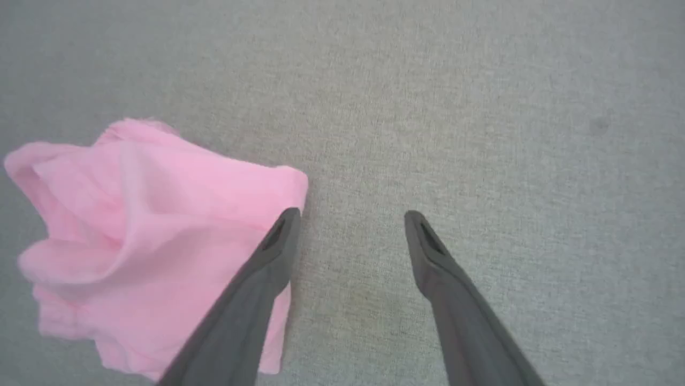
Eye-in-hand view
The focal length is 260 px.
Give the depth of the surface at (565, 238) relative to the camera. Give it in mm. Roughly is fine. Just the number. 166
Do you have the garment in sight? (yes/no) Yes.
Between the surface at (373, 276) and the surface at (634, 301), what's the distance, in mm? Roughly is fine. Just the number. 163
